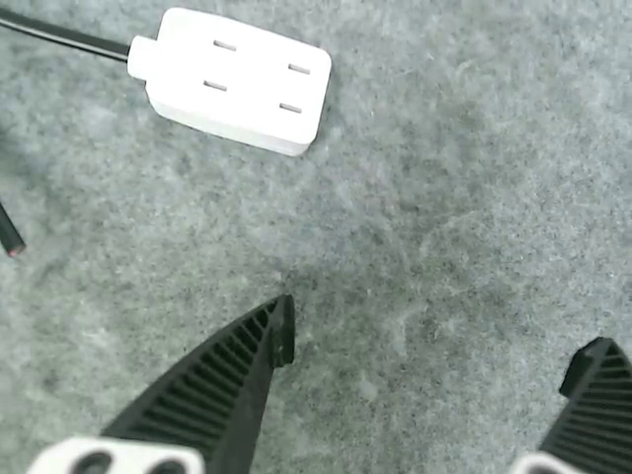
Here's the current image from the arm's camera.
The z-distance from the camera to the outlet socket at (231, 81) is thirteen centimetres.
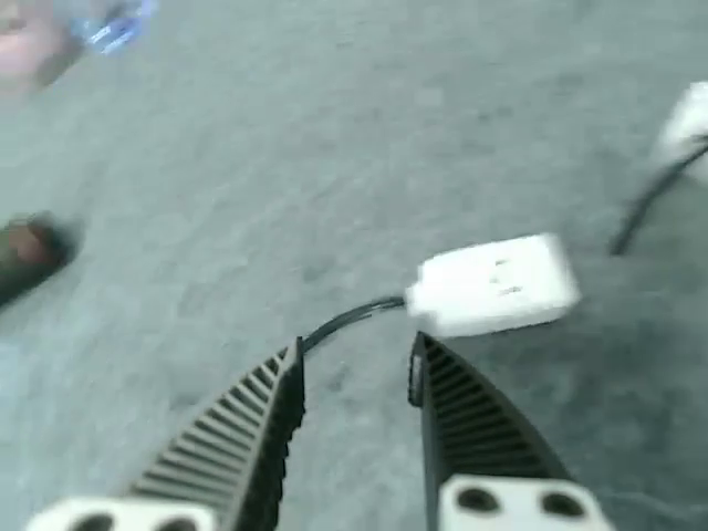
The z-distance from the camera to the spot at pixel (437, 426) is nine centimetres.
